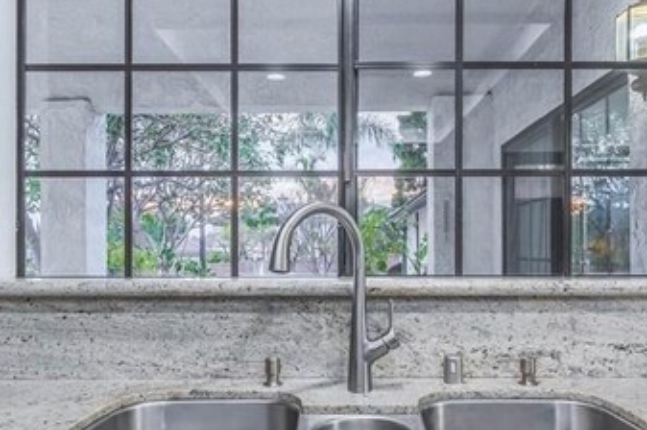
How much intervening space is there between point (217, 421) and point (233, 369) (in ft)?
0.45

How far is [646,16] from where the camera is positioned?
1.54 meters

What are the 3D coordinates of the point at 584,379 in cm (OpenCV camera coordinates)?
(56, 35, 133)

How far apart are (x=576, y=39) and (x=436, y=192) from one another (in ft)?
1.64

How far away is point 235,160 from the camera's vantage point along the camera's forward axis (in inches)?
61.0

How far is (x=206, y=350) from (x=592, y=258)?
94 centimetres

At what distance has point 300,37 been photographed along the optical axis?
1.59 metres

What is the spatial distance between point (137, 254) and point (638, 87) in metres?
1.28

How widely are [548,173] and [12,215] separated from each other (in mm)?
1270

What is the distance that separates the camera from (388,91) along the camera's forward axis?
61.3 inches

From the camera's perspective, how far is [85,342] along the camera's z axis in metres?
1.39

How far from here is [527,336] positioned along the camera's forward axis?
1.35 meters

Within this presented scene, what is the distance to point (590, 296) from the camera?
1.34 m

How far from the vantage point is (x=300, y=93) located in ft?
5.15

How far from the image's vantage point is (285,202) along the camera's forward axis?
1547 millimetres

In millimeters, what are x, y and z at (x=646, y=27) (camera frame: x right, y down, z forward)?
(775, -446, 1537)

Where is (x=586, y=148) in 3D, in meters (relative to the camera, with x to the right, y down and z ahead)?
(0.64, -0.16, 1.54)

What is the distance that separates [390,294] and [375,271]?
0.17 meters
